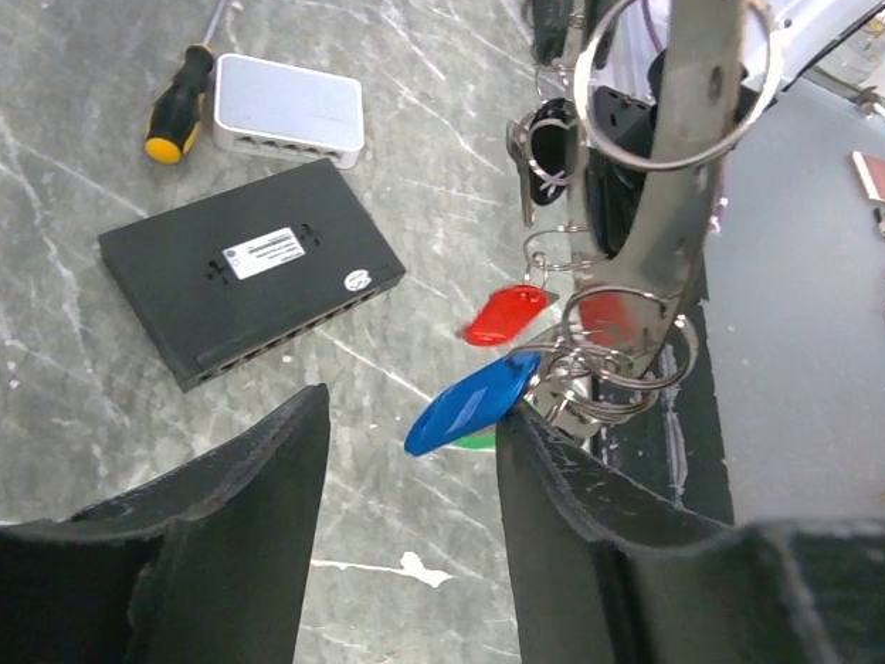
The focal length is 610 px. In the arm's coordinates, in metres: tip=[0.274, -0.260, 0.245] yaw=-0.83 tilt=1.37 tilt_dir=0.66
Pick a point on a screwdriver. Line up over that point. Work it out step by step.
Screwdriver: pixel (173, 128)
Spot straight below the gripper: (283, 531)
Offset right in the picture ≈ -0.101 m
Offset up in the picture ≈ 0.233 m
Picture right, in the arm's axes = (cos(yaw), sin(yaw)) = (cos(-0.83), sin(-0.83)) = (0.675, -0.738)
Picture up, in the arm's axes = (-sin(yaw), cos(yaw)) = (0.738, 0.675)
Move = offset right × picture right + offset up × picture up = -0.101 × (0.675, -0.738) + 0.233 × (0.738, 0.675) = (0.104, 0.232) m
Target = tip + move = (0.274, -0.260) + (0.104, 0.232) = (0.378, -0.028) m
Length of the move = √(0.104² + 0.232²) = 0.254 m
Lined up before the move (within 0.02 m)? 0.254 ≥ 0.02, so no
